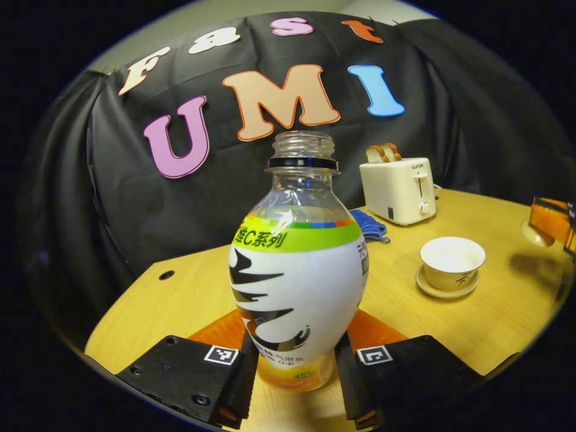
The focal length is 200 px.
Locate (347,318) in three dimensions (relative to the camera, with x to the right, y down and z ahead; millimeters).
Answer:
(28, 56, 77)

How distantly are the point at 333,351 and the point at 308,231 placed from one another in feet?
0.277

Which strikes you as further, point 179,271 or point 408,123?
point 408,123

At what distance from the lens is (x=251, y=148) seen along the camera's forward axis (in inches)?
25.10

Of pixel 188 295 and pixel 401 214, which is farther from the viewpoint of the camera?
pixel 401 214

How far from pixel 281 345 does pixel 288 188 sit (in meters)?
0.088

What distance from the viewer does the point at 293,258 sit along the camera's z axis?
0.068m

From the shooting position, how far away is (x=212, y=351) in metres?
0.063

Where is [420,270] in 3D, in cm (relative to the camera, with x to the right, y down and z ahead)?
(19.5, 9.2, 22.4)

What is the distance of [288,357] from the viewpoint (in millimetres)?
79

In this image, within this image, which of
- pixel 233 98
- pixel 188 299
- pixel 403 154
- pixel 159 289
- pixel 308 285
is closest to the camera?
pixel 308 285

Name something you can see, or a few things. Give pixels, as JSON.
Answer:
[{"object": "uncapped water bottle", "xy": [299, 282]}]

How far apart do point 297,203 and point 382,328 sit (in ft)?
0.305

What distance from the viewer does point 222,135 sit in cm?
61.0

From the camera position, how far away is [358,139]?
681mm

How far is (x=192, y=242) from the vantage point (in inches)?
27.21

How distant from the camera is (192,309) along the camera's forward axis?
0.283 meters

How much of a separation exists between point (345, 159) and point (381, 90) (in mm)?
437
